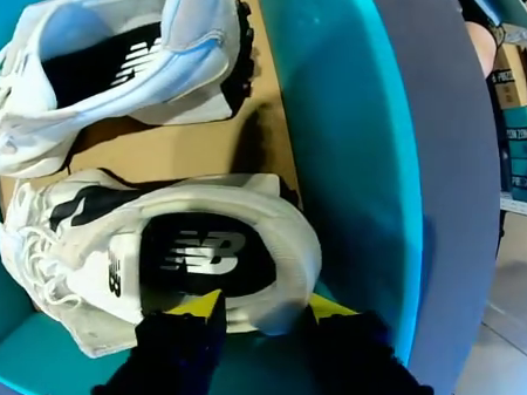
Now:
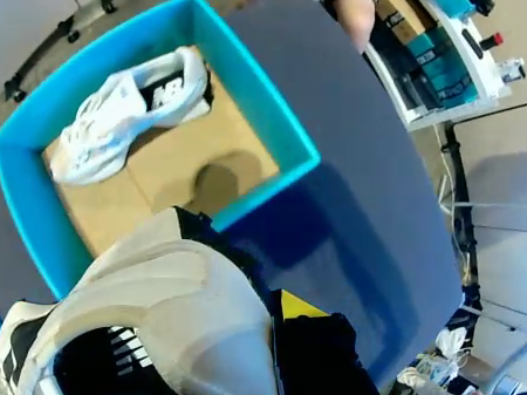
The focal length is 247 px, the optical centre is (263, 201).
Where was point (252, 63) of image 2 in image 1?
[383, 56]
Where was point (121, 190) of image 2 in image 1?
hidden
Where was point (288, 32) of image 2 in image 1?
[417, 32]
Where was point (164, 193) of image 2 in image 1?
hidden
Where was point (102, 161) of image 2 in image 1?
[17, 161]
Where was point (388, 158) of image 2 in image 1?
[462, 282]
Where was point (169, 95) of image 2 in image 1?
[150, 63]
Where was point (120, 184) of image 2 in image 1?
hidden
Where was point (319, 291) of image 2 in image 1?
out of view
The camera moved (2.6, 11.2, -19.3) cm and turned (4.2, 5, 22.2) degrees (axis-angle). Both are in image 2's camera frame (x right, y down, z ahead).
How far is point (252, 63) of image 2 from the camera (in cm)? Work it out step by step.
Same point in image 1: (383, 56)
Lens distortion: too large to triangulate
Depth by eye ~ 25.9 cm
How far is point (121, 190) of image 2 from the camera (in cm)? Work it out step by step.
Same point in image 1: hidden, so can't triangulate
Depth by eye ~ 35.1 cm
